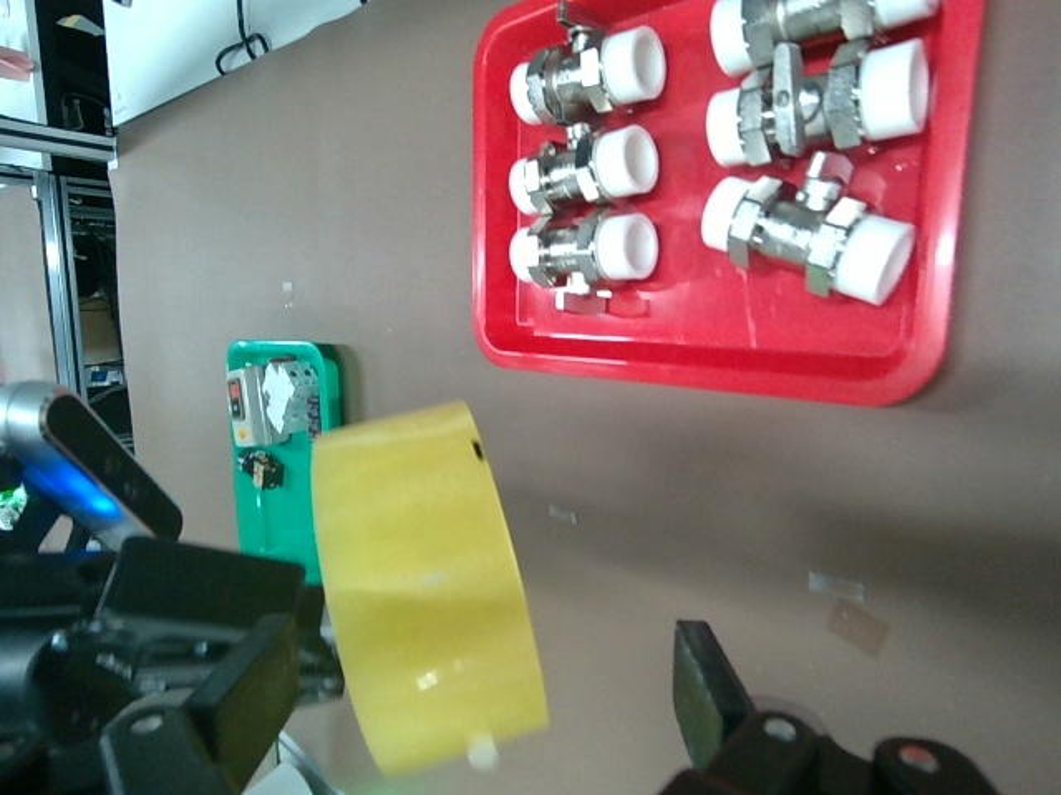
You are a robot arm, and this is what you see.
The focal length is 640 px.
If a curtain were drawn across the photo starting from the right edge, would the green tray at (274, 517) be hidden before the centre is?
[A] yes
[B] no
B
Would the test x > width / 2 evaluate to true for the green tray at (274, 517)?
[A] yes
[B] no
B
